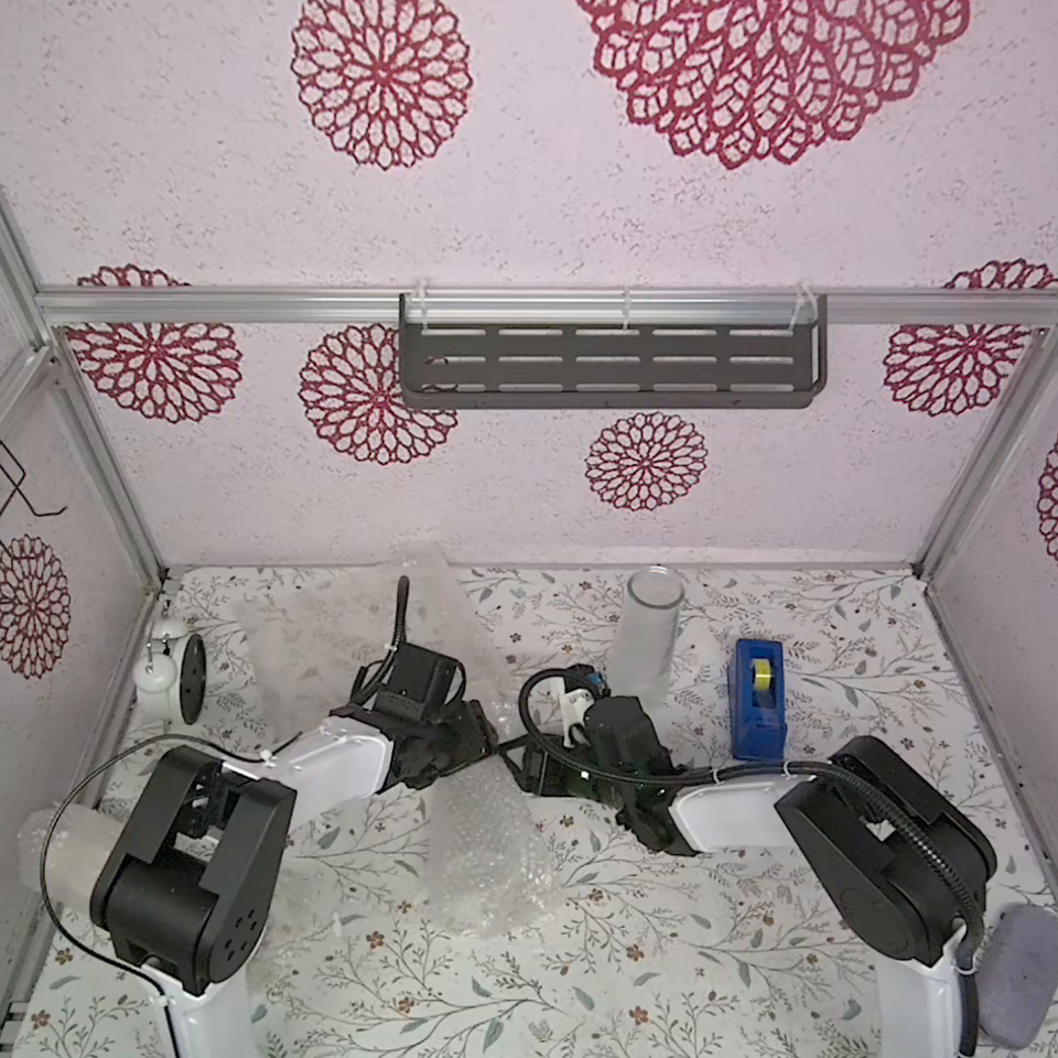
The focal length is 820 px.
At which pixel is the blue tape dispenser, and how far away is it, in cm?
(759, 711), 101.1 cm
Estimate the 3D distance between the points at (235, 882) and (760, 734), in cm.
68.0
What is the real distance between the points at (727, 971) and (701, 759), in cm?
26.2
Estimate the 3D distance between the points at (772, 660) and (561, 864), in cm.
37.6
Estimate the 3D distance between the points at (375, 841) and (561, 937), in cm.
24.2
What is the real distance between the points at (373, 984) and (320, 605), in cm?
55.2
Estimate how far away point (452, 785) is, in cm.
92.3
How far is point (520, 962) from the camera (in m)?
0.868
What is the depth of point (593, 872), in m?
0.935
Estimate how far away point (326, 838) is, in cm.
95.9
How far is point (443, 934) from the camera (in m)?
0.888
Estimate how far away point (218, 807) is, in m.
0.554
